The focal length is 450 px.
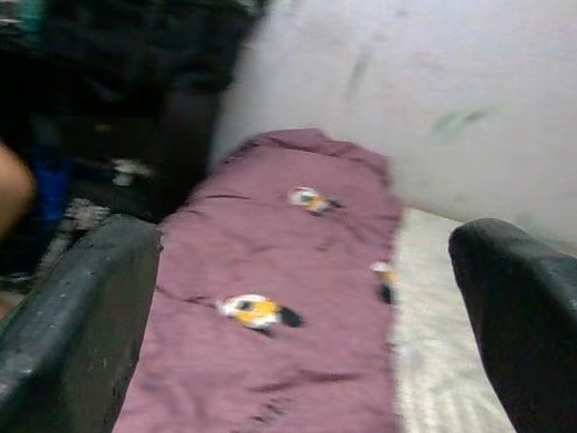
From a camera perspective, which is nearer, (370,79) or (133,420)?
(133,420)

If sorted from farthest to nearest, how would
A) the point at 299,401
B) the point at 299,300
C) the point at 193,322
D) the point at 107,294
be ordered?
the point at 299,300
the point at 193,322
the point at 299,401
the point at 107,294

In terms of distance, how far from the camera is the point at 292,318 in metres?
0.715

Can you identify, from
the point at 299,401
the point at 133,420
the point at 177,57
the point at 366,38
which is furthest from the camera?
the point at 366,38

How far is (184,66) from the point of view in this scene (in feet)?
3.199

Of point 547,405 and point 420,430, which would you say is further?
point 420,430

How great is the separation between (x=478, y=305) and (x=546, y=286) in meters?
0.024

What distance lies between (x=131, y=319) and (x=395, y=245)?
3.413 feet

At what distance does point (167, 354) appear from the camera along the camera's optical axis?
0.580 metres

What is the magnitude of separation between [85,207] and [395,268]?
75.5 centimetres

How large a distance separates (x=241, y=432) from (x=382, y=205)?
0.760 metres

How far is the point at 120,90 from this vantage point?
1.014 m

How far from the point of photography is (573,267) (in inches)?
2.92

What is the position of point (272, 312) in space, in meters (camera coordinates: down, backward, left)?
(0.152, -0.714, 0.024)

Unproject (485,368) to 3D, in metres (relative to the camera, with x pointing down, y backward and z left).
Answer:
(0.030, -0.093, -0.040)

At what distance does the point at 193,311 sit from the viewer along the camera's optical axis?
26.67 inches

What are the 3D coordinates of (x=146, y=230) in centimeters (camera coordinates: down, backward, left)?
(0.3, -8.9, 2.8)

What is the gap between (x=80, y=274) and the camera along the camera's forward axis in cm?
6.6

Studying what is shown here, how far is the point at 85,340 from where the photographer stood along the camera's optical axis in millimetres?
63

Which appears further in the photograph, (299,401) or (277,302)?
(277,302)

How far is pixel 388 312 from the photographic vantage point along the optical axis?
783 mm

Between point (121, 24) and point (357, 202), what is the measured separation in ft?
2.242

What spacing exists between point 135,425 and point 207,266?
348 millimetres
